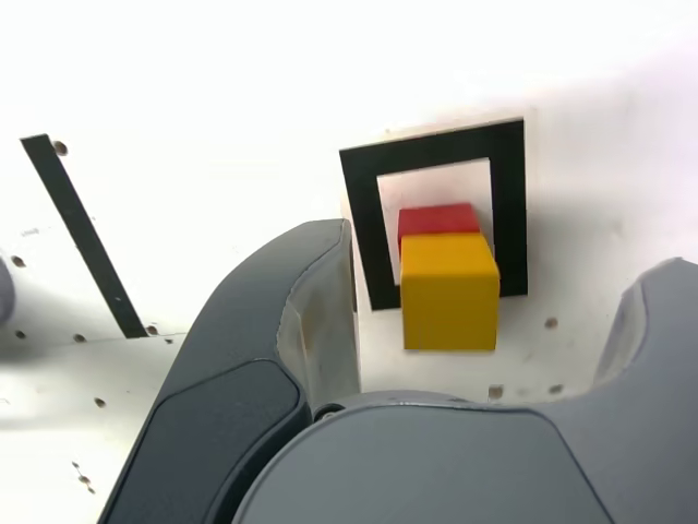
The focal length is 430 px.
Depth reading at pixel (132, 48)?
22.5 centimetres
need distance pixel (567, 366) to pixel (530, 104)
17.2 centimetres
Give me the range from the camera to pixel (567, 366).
28.1 centimetres
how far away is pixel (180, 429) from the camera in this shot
6.6 centimetres
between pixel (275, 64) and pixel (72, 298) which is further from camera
pixel (72, 298)
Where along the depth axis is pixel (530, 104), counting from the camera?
21.3 centimetres
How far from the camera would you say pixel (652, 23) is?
19.2 centimetres
